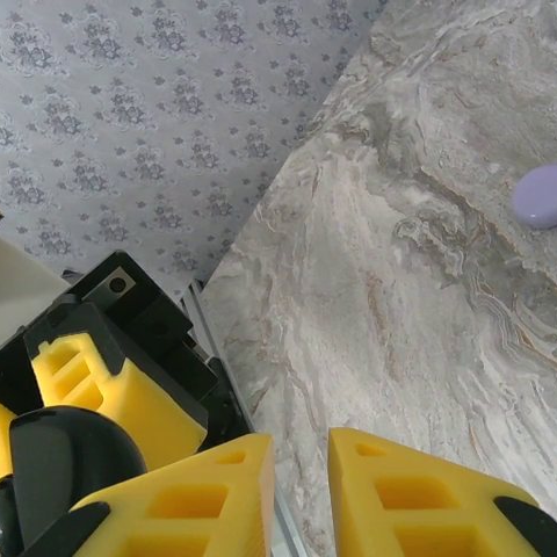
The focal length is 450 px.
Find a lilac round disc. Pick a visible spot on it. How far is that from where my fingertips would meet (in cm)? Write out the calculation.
Where the fingertips would meet: pixel (300, 450), depth ≈ 9.3 cm
Lilac round disc: pixel (547, 196), depth ≈ 32.9 cm
Ahead = object depth − fingertip depth = 32.9 − 9.3 = 23.6 cm
Right of the fingertips ≈ 18.3 cm
Down from the fingertips ≈ -9.6 cm
Total distance = √(ahead² + right² + down²) = √(23.6² + 18.3² + (-9.6)²) = 31.4 cm
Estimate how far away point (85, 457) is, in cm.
8.3
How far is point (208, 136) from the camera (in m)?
0.701
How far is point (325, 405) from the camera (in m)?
0.447
